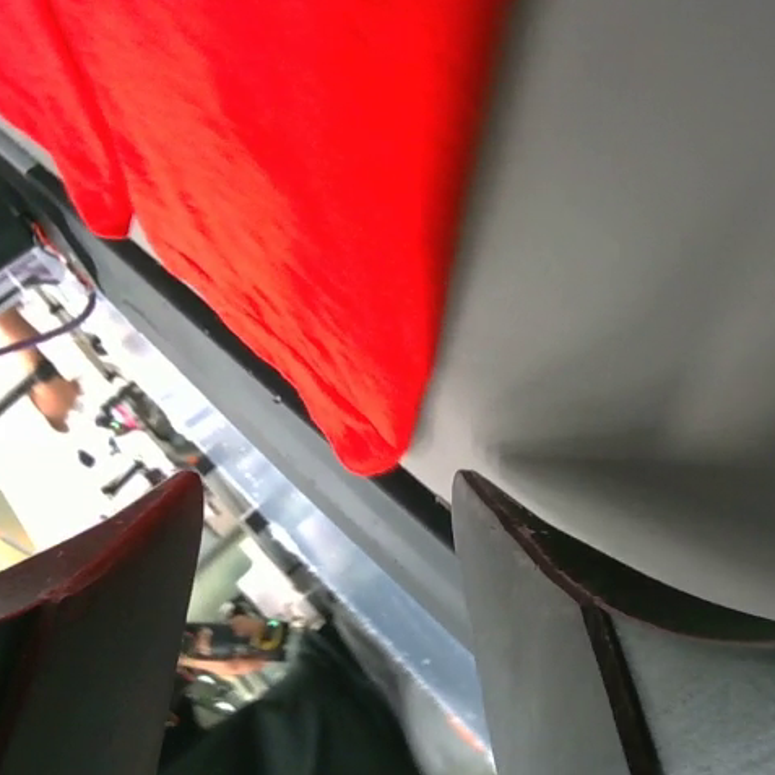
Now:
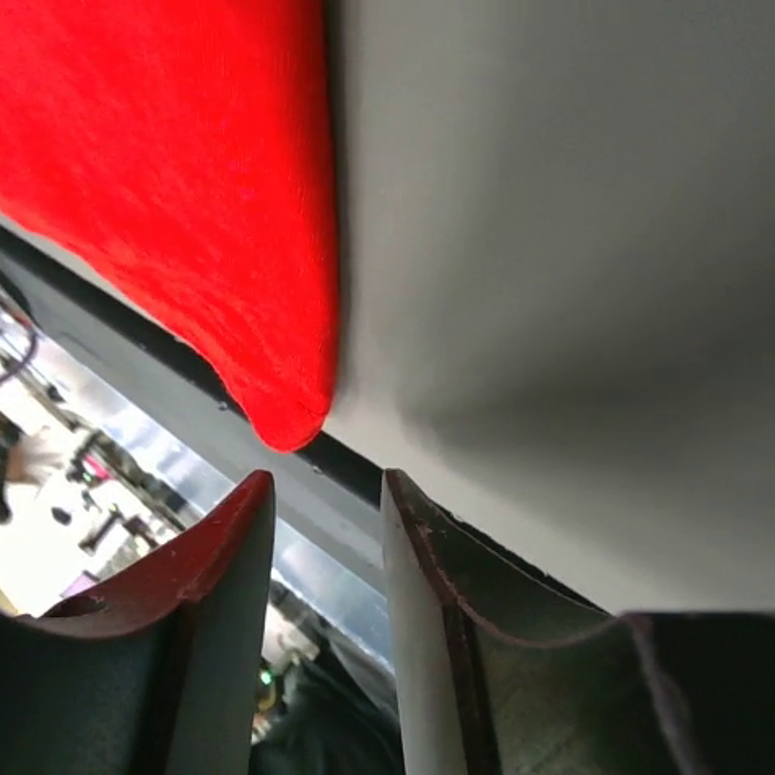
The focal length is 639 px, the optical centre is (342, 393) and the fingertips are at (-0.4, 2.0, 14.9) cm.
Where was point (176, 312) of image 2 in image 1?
[270, 339]
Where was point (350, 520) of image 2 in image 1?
[381, 517]
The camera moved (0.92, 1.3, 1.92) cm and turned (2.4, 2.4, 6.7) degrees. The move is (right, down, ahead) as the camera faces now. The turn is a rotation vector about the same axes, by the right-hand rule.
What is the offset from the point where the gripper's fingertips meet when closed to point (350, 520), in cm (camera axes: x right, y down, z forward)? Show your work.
Match in image 1: (381, 517)
Lens distortion: small
Without the rotation = (381, 517) rotated by (-2.4, -2.4, -6.7) degrees = (370, 541)
Shift in y = 541 - 520 = 21 px
Pixels from centre = 541 - 393 = 148 px
Depth = (focal length × move down - pixels from centre × move ahead) / shift = (639 × 1.3 - 148 × 1.92) / 21 = (830.7 - 284.16) / 21 = 546.54 / 21 = 26.0 cm
Right of the camera = (x - centre x) × depth / focal length = (350 - 342) × 26.0 / 639 = 0.3 cm
Down from the camera = (y - centre y) × depth / focal length = (520 - 393) × 26.0 / 639 = 5.2 cm
From the fingertips = (right, down, depth) - fingertips = (0.3, 5.2, 26.0) - (-0.4, 2.0, 14.9) = (0.7, 3.2, 11.1) cm
Would the fingertips close on that exact spot? no
